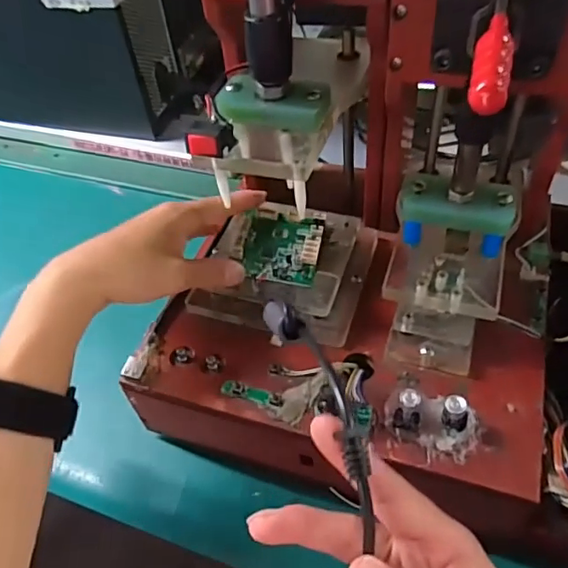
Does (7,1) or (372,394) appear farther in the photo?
(7,1)

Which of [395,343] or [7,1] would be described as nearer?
[395,343]

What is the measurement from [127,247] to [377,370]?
0.165m

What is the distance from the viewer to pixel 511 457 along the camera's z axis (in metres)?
0.279

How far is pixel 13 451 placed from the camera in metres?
0.249

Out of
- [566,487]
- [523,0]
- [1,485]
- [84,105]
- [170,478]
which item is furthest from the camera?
[84,105]

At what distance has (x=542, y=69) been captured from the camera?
248 mm

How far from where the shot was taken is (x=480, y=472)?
0.275m

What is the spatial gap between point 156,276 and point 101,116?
473 mm

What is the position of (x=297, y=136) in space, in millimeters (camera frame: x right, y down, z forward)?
(7, -79, 282)

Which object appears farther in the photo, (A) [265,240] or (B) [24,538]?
(A) [265,240]

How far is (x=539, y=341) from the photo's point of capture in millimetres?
319

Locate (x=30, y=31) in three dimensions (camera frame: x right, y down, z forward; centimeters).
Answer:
(-29.1, -29.0, 60.1)

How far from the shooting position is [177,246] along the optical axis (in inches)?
12.46

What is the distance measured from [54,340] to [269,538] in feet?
0.476

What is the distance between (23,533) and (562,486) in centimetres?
27.2

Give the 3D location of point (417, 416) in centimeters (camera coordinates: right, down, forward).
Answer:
(7.4, 7.4, 29.3)

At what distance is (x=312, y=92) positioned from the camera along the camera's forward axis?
11.15 inches

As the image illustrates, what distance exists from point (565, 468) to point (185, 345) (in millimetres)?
232

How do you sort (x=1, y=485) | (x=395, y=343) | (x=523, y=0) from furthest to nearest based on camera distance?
(x=395, y=343)
(x=1, y=485)
(x=523, y=0)

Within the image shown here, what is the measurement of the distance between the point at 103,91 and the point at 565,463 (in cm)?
64.3

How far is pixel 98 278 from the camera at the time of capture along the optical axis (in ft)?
0.903

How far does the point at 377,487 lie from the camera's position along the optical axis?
202mm
